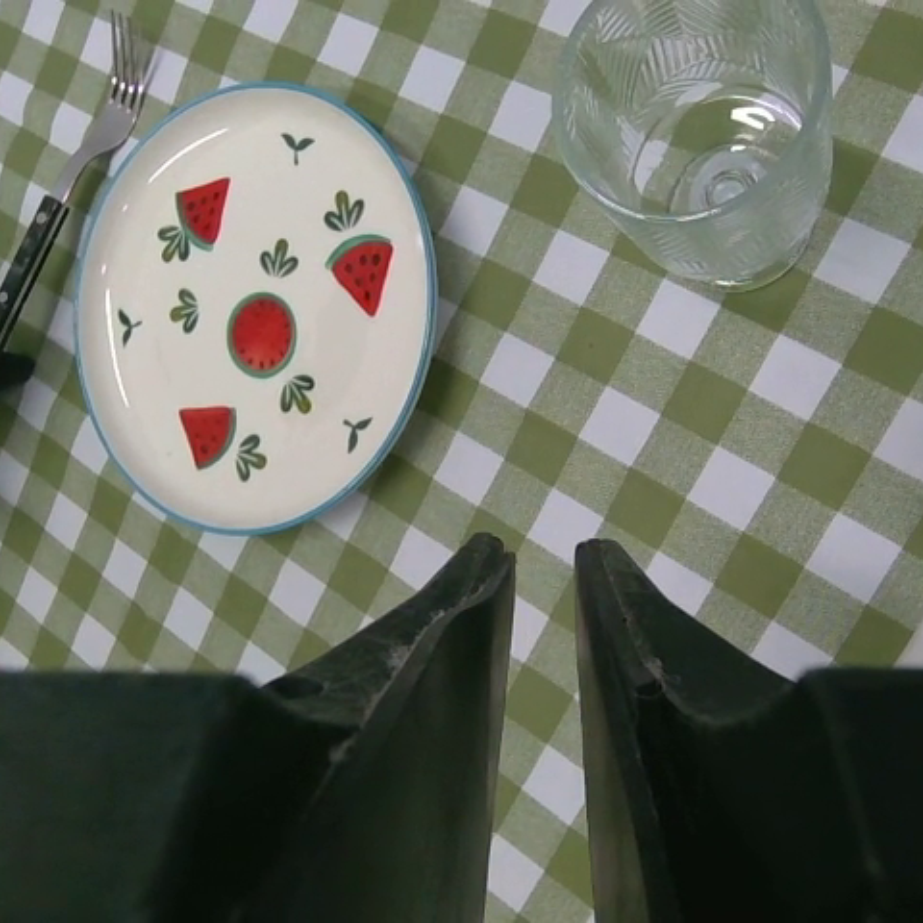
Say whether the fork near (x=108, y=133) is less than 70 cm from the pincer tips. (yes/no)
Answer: yes
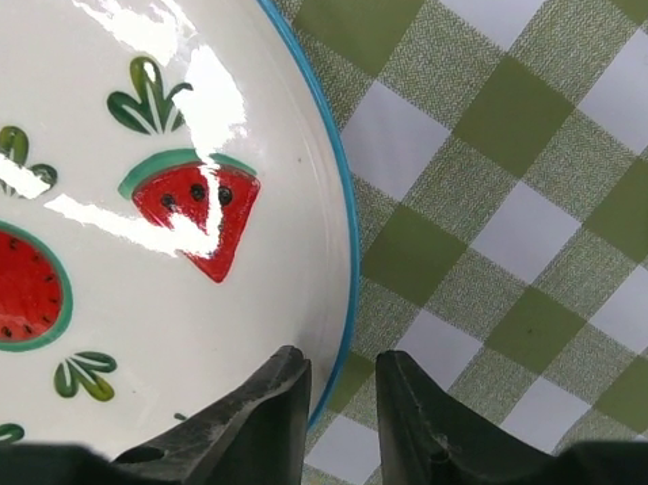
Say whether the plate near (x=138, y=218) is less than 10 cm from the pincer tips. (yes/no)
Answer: yes
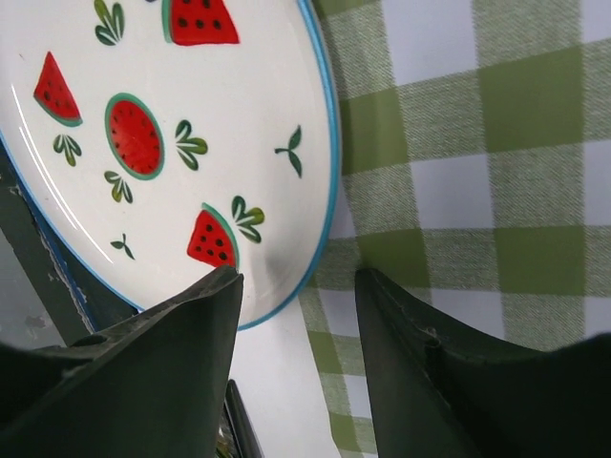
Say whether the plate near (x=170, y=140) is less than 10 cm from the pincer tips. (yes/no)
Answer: yes
